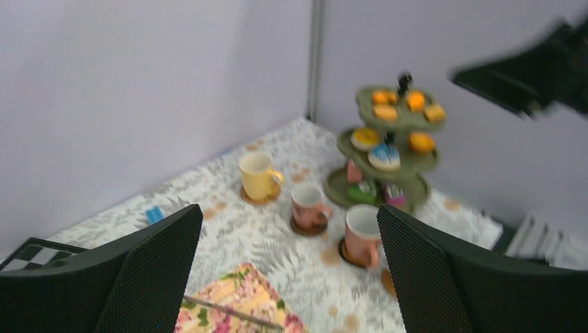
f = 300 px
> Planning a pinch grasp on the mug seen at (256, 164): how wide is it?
91 mm
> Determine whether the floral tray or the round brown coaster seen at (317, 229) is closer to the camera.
the floral tray
